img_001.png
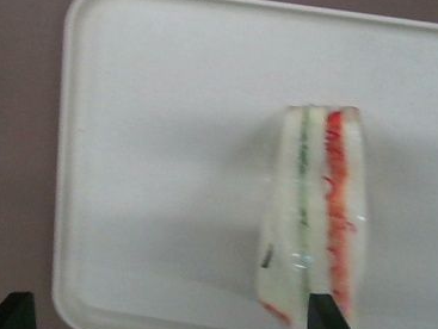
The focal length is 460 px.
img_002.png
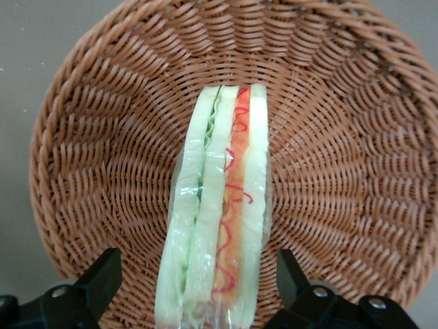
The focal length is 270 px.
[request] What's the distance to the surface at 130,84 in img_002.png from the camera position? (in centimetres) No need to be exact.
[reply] 20 centimetres
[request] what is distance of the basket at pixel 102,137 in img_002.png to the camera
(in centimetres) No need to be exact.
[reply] 21 centimetres
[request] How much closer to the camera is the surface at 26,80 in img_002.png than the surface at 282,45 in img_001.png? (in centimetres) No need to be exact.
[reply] 8 centimetres
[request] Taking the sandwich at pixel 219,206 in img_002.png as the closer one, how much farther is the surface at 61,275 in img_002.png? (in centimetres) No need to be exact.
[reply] 6 centimetres
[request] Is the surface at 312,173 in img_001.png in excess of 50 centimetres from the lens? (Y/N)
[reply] N
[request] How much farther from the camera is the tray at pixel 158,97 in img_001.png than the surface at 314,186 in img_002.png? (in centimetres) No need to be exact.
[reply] 10 centimetres
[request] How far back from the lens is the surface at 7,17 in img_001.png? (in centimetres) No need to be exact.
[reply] 31 centimetres
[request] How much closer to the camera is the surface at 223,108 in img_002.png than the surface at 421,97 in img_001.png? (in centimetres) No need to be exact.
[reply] 13 centimetres
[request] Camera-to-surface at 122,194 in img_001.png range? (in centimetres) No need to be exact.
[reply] 34 centimetres
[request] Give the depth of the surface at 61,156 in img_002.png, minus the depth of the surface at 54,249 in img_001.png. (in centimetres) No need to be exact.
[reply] -17 centimetres
